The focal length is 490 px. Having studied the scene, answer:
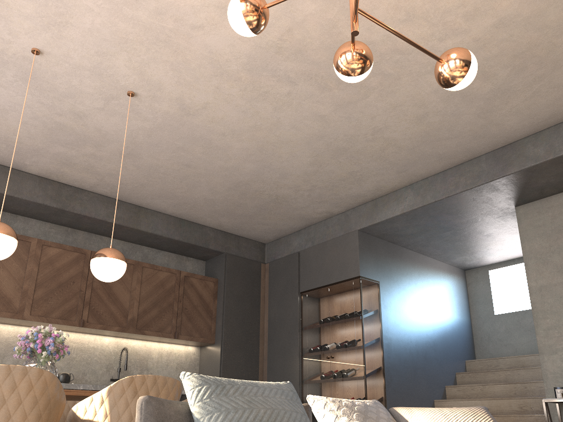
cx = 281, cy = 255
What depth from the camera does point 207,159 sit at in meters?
4.78

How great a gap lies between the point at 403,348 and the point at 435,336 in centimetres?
73

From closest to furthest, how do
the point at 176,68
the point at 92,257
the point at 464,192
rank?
the point at 92,257 < the point at 176,68 < the point at 464,192

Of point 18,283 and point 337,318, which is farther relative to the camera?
point 337,318

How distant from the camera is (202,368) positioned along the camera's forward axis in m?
6.30

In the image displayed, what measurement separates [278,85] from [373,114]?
0.86m

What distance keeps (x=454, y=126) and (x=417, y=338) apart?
2.76 m

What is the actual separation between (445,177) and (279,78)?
2176 millimetres

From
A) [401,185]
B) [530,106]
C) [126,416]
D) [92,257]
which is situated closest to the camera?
[126,416]

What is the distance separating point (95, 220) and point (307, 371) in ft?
9.93

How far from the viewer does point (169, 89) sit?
378cm

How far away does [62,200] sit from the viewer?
5228 mm

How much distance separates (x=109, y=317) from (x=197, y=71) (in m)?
3.03

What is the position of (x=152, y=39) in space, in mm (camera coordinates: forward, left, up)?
(3285, 876, 1463)

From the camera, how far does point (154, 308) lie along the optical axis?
5785 mm

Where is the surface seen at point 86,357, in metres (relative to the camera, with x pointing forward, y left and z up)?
(5.46, 2.20, -1.15)

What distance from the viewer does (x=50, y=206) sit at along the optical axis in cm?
514

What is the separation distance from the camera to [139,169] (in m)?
4.98

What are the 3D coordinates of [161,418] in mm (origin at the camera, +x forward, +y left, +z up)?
(1622, 401, -546)

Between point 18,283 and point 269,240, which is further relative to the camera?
point 269,240

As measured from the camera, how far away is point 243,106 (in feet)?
13.1

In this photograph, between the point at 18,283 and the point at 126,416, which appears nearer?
the point at 126,416

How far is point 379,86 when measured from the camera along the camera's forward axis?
3.73m
